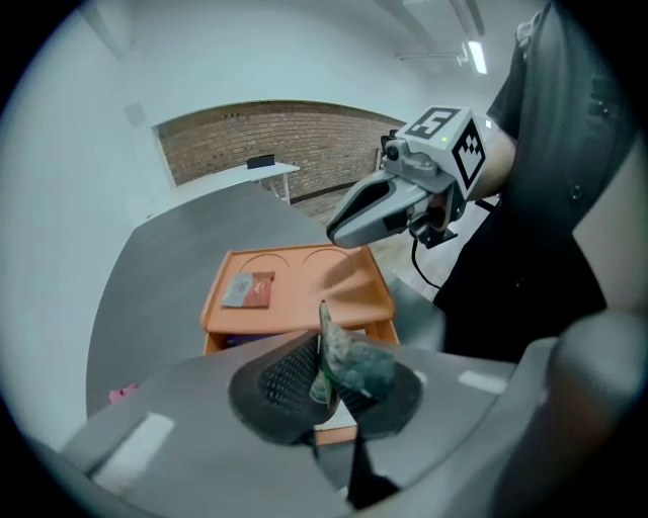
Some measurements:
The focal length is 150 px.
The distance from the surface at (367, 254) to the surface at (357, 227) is 102 mm.
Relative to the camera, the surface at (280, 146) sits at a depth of 1588 mm.
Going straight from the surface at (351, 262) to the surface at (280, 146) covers 2008 mm.
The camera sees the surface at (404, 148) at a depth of 132 mm.
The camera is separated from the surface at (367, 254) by 235 mm.
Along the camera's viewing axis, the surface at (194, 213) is 553 mm out.
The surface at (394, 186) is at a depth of 142 mm.
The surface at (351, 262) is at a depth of 234 mm.
